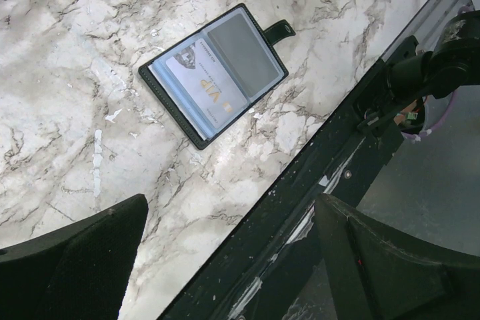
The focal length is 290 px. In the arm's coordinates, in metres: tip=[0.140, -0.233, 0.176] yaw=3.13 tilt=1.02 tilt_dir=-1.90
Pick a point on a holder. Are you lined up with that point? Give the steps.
Holder: pixel (242, 47)
Spot straight below the gripper: (162, 191)
Offset right in the picture: about 0.085 m
Offset up in the picture: about 0.166 m
Picture right, in the arm's axes = (cos(yaw), sin(yaw)) = (cos(3.13), sin(3.13)) = (-1.000, 0.012)
Picture up, in the arm's axes = (-sin(yaw), cos(yaw)) = (-0.012, -1.000)
Move = offset right * picture right + offset up * picture up = 0.085 * (-1.000, 0.012) + 0.166 * (-0.012, -1.000) = (-0.087, -0.165) m
New position = tip + move = (0.140, -0.233) + (-0.087, -0.165) = (0.053, -0.398) m
Length of the move = sqrt((-0.087)^2 + (-0.165)^2) = 0.187 m
Lined up (within 0.02 m)? 0.187 >= 0.02, so no
